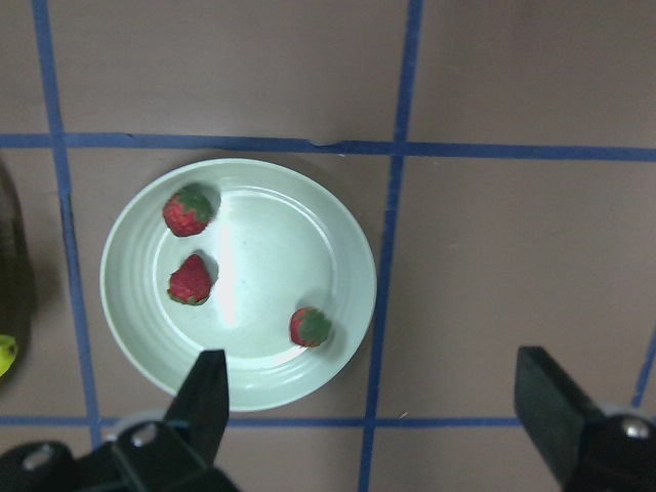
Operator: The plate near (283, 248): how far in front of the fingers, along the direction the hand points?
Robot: 19.7 cm
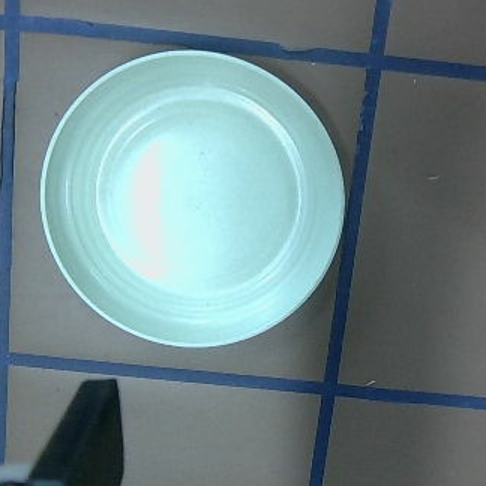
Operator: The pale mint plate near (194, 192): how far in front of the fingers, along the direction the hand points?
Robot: 31.5 cm
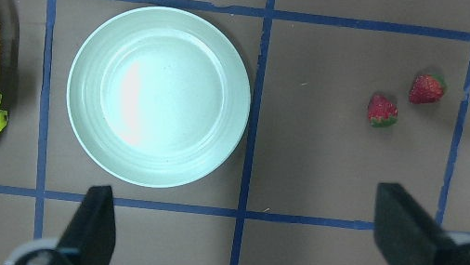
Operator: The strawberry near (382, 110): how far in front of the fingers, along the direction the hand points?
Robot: 31.3 cm
